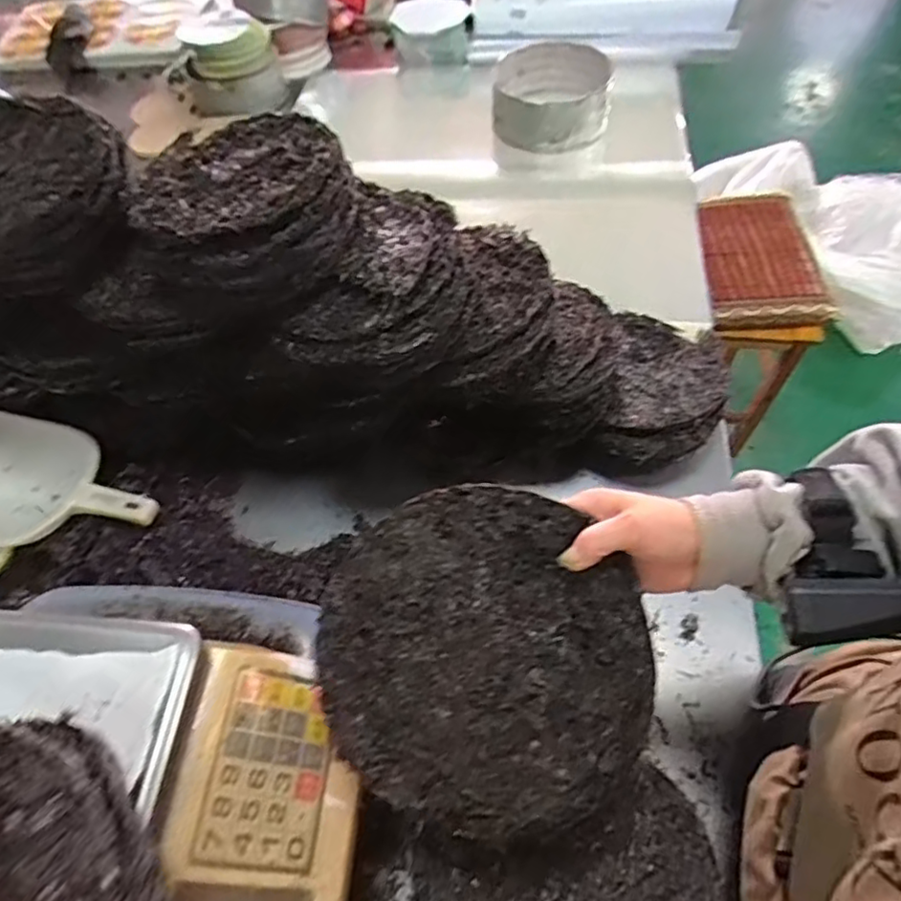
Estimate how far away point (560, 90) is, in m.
1.032
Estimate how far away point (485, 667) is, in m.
0.370
